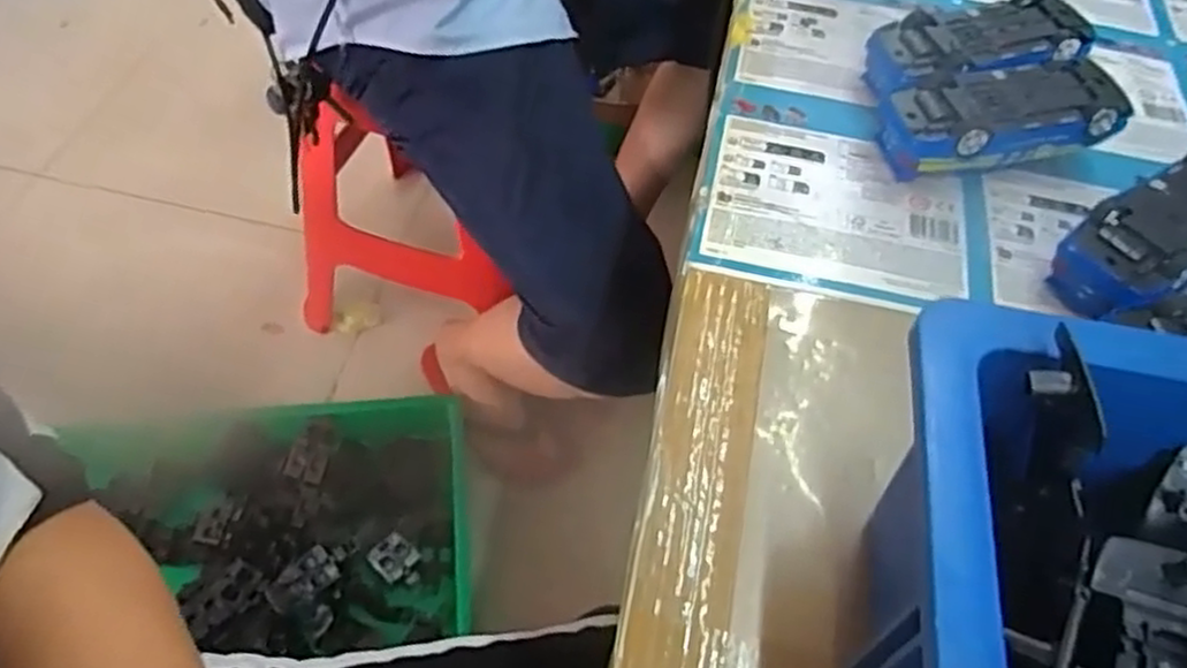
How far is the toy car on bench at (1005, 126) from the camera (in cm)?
45.0
